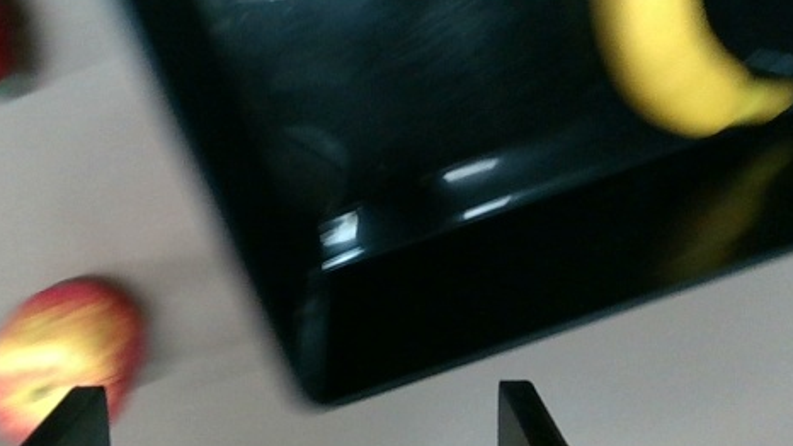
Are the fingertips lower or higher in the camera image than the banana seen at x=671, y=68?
Lower.
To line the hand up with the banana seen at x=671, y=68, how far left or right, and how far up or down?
6.2 inches to the right and 3.4 inches up.
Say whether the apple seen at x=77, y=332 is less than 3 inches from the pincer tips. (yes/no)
no
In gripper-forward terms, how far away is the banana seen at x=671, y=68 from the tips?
Approx. 5.6 inches.
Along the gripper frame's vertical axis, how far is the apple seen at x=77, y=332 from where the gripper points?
1.4 inches down.
